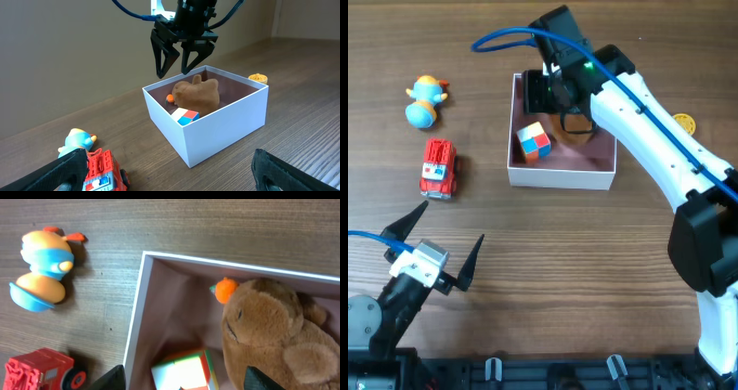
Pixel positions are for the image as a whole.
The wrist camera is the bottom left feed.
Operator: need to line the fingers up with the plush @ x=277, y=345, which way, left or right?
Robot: Right.
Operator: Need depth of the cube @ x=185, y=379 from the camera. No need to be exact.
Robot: 7 inches.
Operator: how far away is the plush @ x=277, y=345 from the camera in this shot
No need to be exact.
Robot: 5 inches.
